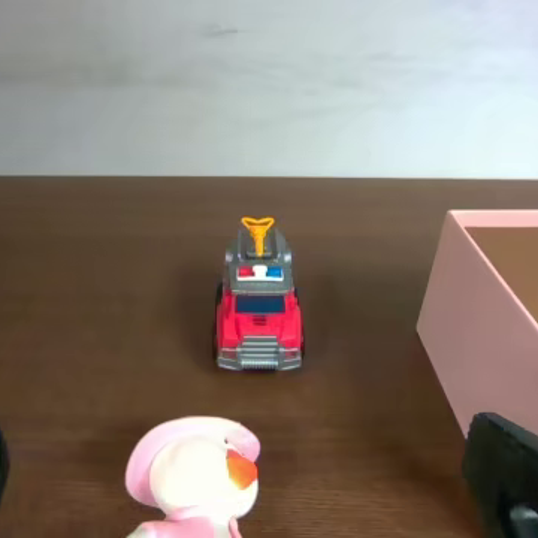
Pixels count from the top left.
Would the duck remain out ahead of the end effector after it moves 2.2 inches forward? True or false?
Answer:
true
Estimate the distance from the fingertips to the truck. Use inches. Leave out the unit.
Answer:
8.9
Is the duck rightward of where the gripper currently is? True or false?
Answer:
false
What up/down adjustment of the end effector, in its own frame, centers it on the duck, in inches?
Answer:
down by 4.6
